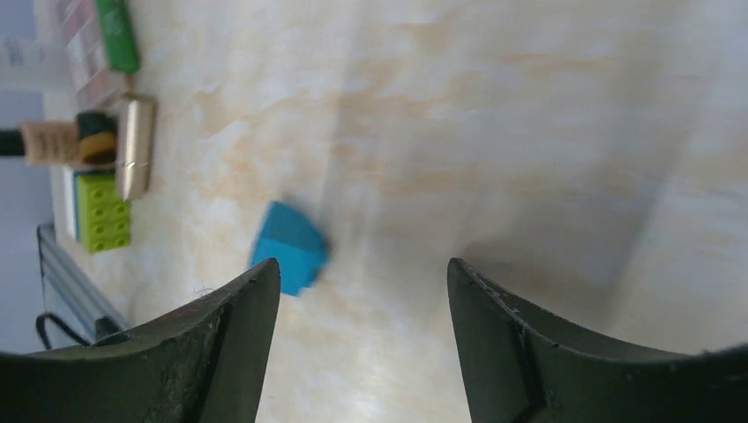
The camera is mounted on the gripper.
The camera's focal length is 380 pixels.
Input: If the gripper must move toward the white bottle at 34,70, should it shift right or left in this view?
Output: left
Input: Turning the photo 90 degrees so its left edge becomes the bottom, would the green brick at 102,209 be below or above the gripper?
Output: below
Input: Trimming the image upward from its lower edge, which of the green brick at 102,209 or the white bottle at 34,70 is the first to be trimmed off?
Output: the green brick
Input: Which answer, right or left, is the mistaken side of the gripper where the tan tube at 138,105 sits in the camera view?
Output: right
